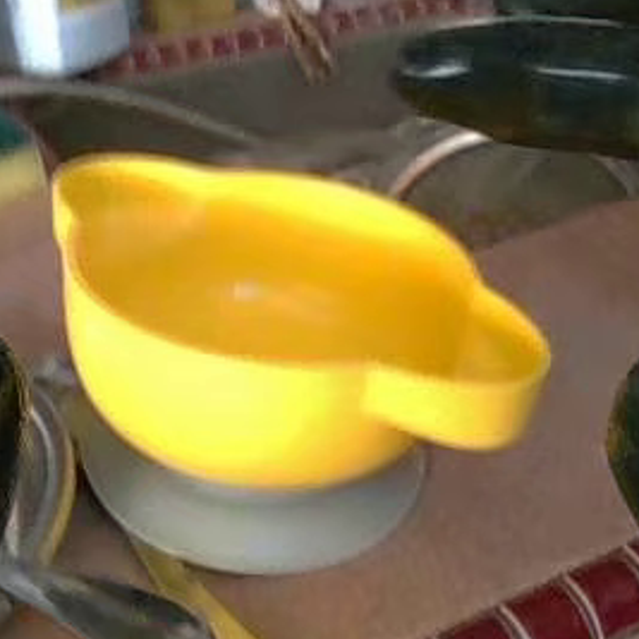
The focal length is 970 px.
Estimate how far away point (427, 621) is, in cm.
22.5
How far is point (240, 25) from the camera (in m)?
0.67
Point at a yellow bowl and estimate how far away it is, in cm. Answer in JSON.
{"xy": [278, 329], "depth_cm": 27.9}
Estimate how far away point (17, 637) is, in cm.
22.4
